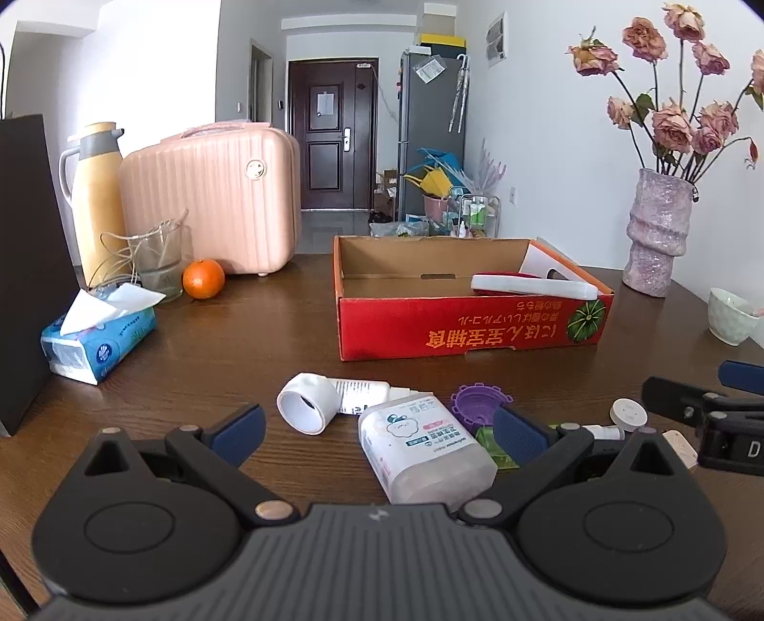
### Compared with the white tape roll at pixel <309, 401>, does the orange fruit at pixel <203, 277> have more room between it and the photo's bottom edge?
Yes.

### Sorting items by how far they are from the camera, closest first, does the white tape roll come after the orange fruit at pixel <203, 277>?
No.

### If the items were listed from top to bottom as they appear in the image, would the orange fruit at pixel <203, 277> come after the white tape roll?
No.

